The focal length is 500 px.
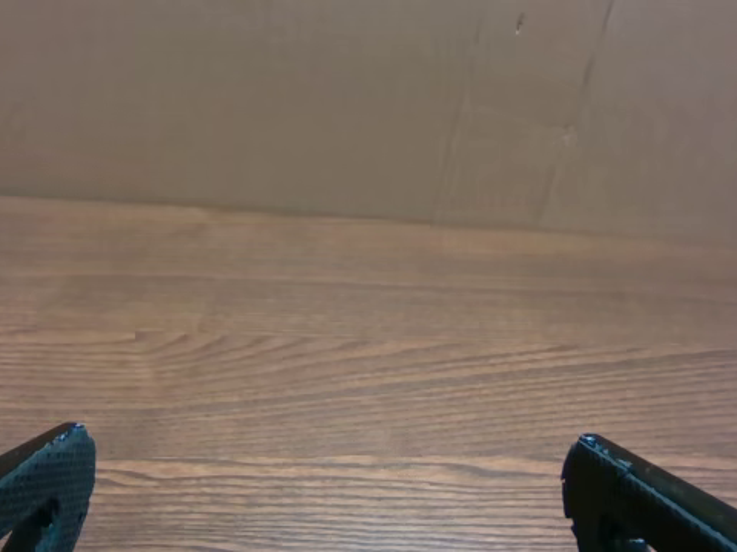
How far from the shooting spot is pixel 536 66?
57.5 centimetres

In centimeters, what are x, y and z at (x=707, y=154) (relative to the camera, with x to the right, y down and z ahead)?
(43.4, -15.7, 66.9)

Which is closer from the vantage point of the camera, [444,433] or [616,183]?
[444,433]

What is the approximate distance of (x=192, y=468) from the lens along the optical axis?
0.28 metres

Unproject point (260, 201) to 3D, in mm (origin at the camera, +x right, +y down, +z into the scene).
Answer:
(-134, -92, 608)

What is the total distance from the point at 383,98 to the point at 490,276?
23.3 cm

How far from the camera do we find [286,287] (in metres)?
0.47

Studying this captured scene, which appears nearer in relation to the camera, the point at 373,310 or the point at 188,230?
the point at 373,310

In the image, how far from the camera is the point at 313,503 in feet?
0.90

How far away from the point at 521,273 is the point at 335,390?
0.29 m

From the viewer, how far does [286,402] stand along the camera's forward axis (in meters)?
0.34

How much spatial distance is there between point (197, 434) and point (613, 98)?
1.931ft

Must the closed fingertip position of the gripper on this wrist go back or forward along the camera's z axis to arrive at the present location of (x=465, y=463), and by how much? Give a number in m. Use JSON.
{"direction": "forward", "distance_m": 0.224}

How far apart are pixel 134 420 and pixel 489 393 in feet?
0.82

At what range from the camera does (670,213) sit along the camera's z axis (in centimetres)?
70.8

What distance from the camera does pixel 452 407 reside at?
1.186 ft

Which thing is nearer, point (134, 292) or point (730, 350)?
point (134, 292)

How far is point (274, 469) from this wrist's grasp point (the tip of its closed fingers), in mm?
216

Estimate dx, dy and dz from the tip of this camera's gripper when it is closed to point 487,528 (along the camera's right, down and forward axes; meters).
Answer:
(0.074, 0.107, 0.186)

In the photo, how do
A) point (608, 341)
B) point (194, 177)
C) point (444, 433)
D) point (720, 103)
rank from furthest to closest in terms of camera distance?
point (720, 103)
point (194, 177)
point (608, 341)
point (444, 433)

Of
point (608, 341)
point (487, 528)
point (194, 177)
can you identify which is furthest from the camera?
point (194, 177)

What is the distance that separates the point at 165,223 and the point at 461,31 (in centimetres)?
38.6

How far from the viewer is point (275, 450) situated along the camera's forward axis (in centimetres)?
30.2

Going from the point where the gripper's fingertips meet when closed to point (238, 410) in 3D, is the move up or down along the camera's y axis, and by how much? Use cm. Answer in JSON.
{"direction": "down", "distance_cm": 5.5}

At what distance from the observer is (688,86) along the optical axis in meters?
0.62

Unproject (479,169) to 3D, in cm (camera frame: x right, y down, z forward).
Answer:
(13.7, -13.2, 63.0)

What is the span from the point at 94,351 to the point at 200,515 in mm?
162
